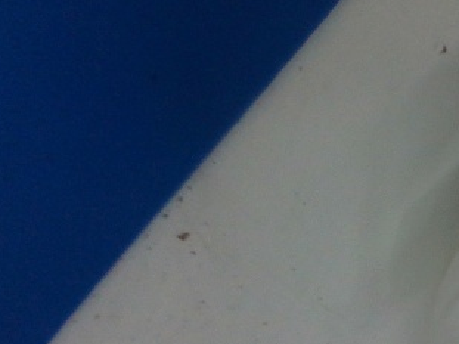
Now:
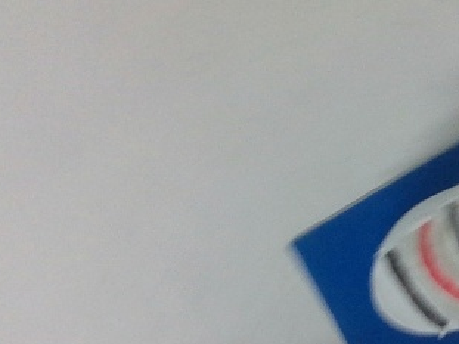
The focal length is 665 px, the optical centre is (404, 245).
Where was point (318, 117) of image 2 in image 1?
out of view
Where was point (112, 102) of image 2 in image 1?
out of view
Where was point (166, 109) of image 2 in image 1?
out of view
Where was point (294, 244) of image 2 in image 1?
out of view
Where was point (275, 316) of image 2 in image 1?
out of view
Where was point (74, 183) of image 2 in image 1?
out of view
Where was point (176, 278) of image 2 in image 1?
out of view
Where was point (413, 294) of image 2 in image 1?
out of view
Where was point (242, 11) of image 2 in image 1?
out of view
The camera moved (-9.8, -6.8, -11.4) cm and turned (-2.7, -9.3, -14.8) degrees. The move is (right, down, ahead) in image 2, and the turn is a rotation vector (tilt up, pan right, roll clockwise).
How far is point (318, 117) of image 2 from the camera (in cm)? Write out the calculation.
Same point in image 1: out of view, so can't triangulate
Depth: about 29.9 cm
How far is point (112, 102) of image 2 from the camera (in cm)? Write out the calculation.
Same point in image 1: out of view, so can't triangulate
Depth: about 33.3 cm
